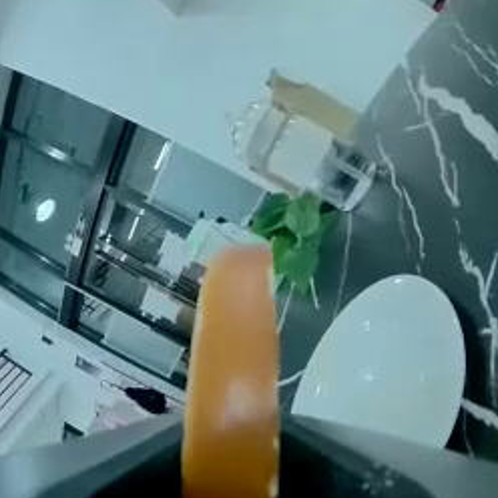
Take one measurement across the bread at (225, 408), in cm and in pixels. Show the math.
Physical size ~ 2.5 cm
Edge pixels: (183, 408), (278, 408)
Size in pixels = 278 - 183 = 95 px
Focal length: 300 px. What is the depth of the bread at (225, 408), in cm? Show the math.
Distance from the camera = focal length * physical size / size in pixels = 300 * 2.5 / 95 = 7.9 cm
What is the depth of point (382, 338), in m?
0.179
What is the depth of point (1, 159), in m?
3.688
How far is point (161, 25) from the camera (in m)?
2.528
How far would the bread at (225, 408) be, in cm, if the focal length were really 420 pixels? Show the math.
Distance from the camera = focal length * physical size / size in pixels = 420 * 2.5 / 95 = 11.1 cm
